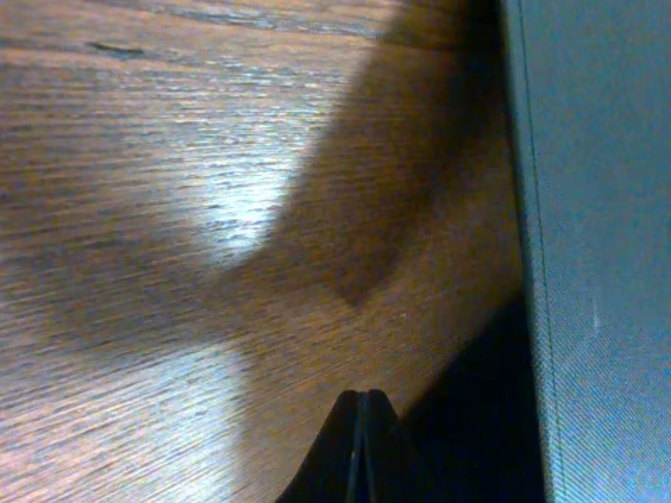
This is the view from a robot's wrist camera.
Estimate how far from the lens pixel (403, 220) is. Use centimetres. 11.2
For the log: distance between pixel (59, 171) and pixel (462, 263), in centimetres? 10.8
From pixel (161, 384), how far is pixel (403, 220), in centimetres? 6.5
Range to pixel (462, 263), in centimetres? 13.9
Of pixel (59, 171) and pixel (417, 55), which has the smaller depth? pixel (59, 171)
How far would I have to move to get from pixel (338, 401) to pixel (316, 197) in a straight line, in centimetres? 4.0
